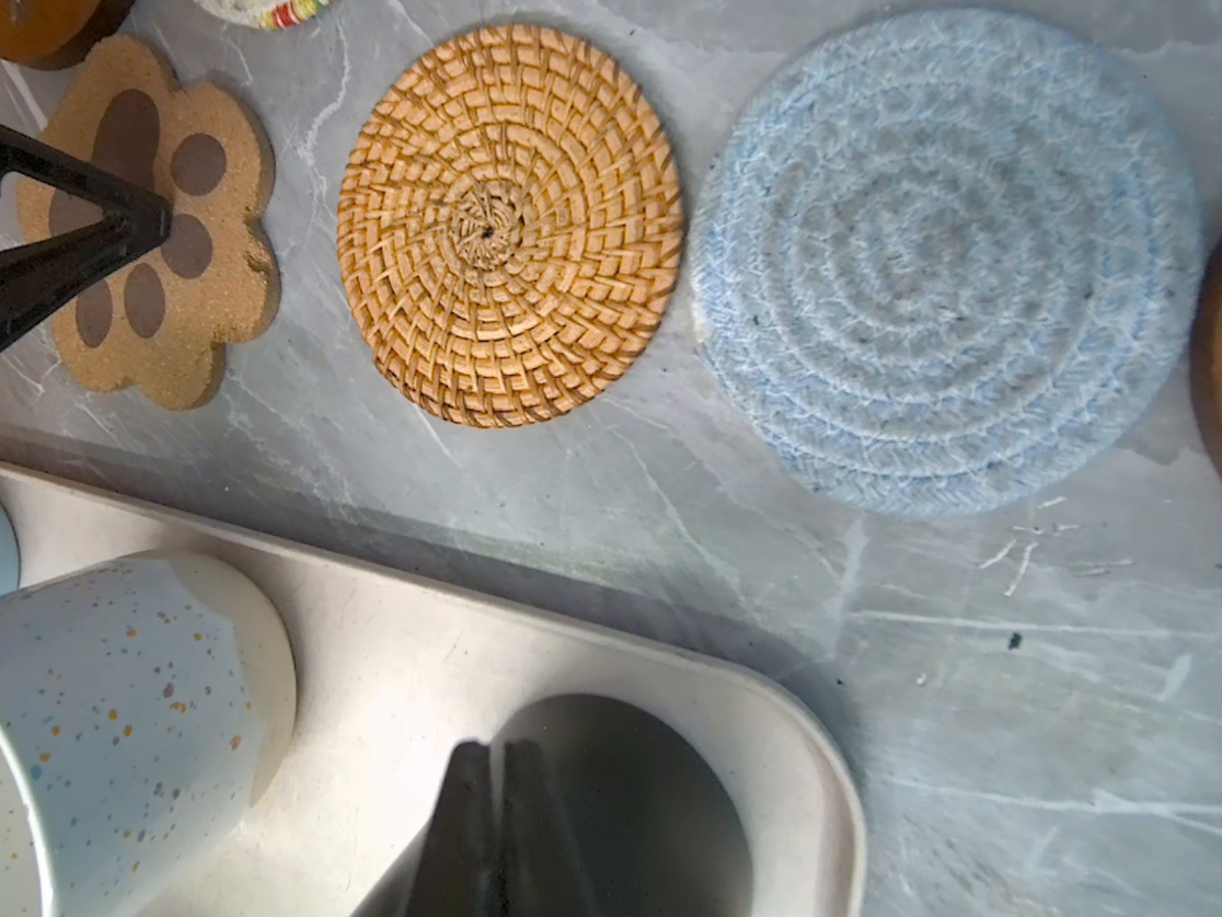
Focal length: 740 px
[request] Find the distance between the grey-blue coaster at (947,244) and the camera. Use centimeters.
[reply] Approx. 16.8 centimeters
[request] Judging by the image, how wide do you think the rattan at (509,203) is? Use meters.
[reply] Approx. 0.105 meters
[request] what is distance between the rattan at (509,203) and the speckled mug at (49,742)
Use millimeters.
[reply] Approx. 166 millimeters
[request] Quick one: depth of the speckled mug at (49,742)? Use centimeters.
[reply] Approx. 16.6 centimeters
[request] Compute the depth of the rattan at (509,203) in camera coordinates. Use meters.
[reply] Approx. 0.210 meters
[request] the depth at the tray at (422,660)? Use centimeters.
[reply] Approx. 22.9 centimeters
